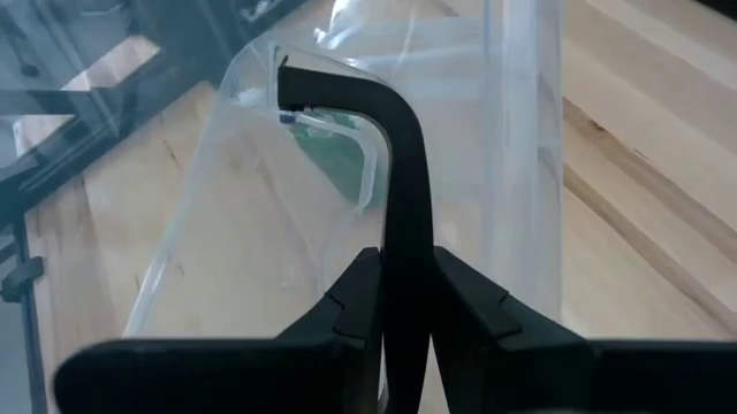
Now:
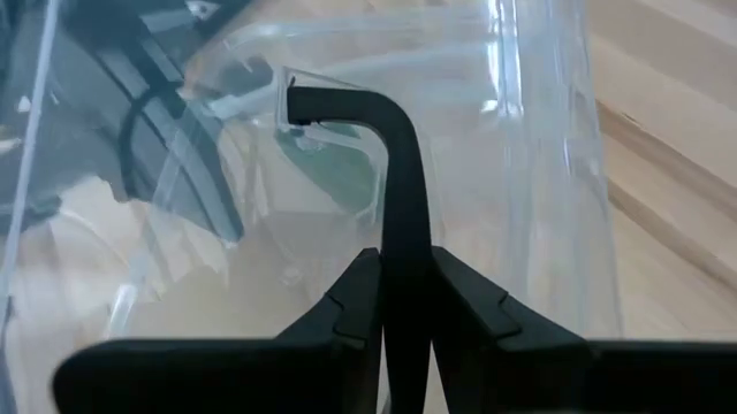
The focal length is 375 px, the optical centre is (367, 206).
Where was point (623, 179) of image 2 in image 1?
[622, 211]
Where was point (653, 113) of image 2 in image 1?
[655, 152]
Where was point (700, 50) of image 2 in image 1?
[704, 98]
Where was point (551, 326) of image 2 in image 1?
on the gripper
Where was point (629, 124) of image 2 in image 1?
[632, 160]
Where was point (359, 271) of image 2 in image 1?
on the gripper
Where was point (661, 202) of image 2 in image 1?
[656, 235]
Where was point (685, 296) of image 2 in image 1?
[670, 323]
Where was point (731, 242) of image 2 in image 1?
[717, 277]
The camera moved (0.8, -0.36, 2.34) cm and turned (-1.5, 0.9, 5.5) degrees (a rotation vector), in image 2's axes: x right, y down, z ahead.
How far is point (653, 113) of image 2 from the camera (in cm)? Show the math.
In image 1: (655, 152)
Lens distortion: small
Corrected for the turn = (655, 152) rotated by (1.5, -0.9, -5.5) degrees = (640, 116)
Shift in x = 640 - 653 = -13 px
Pixels from centre = 640 - 367 = 273 px
Depth = (focal length * move right - pixels from centre * move ahead) / shift = (375 * 0.8 - 273 * 2.34) / (-13) = (300 - 638.82) / (-13) = -338.82 / (-13) = 26.1 cm
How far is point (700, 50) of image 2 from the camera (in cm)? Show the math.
In image 1: (704, 98)
Lens distortion: small
Corrected for the turn = (704, 98) rotated by (1.5, -0.9, -5.5) degrees = (684, 57)
Shift in x = 684 - 700 = -16 px
Pixels from centre = 684 - 367 = 317 px
Depth = (focal length * move right - pixels from centre * move ahead) / shift = (375 * 0.8 - 317 * 2.34) / (-16) = (300 - 741.78) / (-16) = -441.78 / (-16) = 27.6 cm
